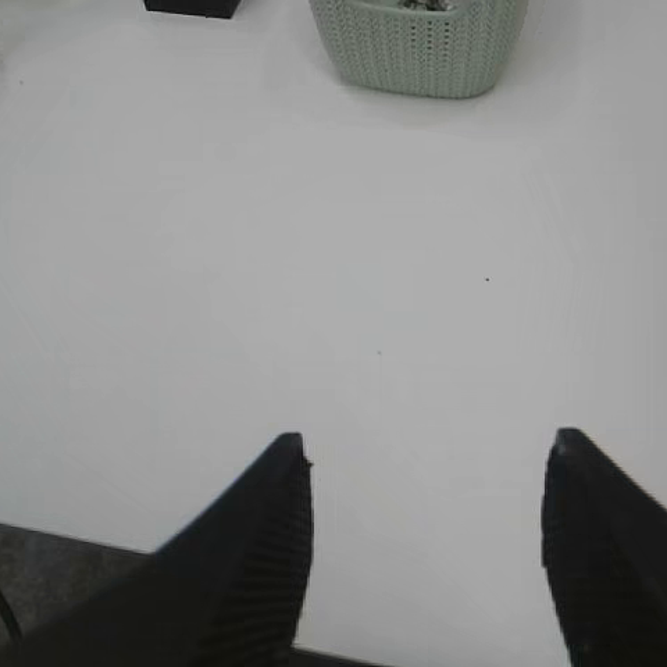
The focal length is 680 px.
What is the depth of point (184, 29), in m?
0.531
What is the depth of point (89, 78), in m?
0.500
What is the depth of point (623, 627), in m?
0.079
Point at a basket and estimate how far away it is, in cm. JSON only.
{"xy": [417, 54], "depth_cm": 44.4}
